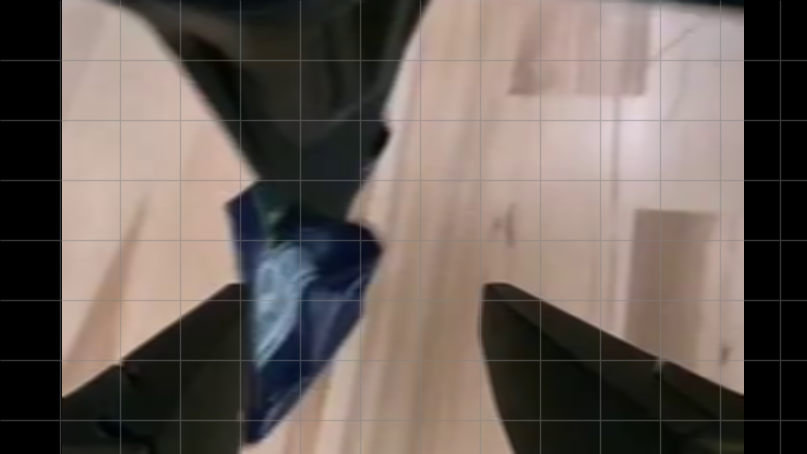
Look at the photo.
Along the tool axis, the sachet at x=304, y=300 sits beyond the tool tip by two centimetres.
